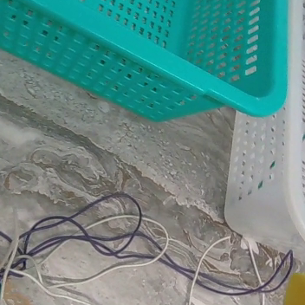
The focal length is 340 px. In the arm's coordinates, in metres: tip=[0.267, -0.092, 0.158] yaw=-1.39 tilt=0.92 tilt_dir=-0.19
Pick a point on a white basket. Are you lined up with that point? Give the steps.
White basket: pixel (261, 180)
Where the gripper would land if it went straight down: (16, 299)
Gap right in the picture ≈ 0.147 m
Gap up in the picture ≈ 0.077 m
Picture right, in the arm's axes = (cos(yaw), sin(yaw)) = (cos(-1.39), sin(-1.39)) = (0.180, -0.984)
Picture up, in the arm's axes = (-sin(yaw), cos(yaw)) = (0.984, 0.180)
Move = gap right × picture right + gap up × picture up = 0.147 × (0.180, -0.984) + 0.077 × (0.984, 0.180) = (0.102, -0.131) m
Goal = tip + move = (0.267, -0.092) + (0.102, -0.131) = (0.369, -0.223) m
Length of the move = √(0.102² + (-0.131)²) = 0.166 m
Lined up (within 0.02 m)? 0.166 ≥ 0.02, so no
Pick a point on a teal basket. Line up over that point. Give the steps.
Teal basket: pixel (115, 34)
Where the gripper would land if it went straight down: (16, 299)
Gap right in the picture ≈ 0.017 m
Gap up in the picture ≈ 0.126 m
Picture right, in the arm's axes = (cos(yaw), sin(yaw)) = (cos(-1.39), sin(-1.39)) = (0.180, -0.984)
Picture up, in the arm's axes = (-sin(yaw), cos(yaw)) = (0.984, 0.180)
Move = gap right × picture right + gap up × picture up = 0.017 × (0.180, -0.984) + 0.126 × (0.984, 0.180) = (0.127, 0.006) m
Goal = tip + move = (0.267, -0.092) + (0.127, 0.006) = (0.394, -0.086) m
Length of the move = √(0.127² + 0.006²) = 0.127 m
Lined up to begin with (within 0.02 m)? 0.127 ≥ 0.02, so no
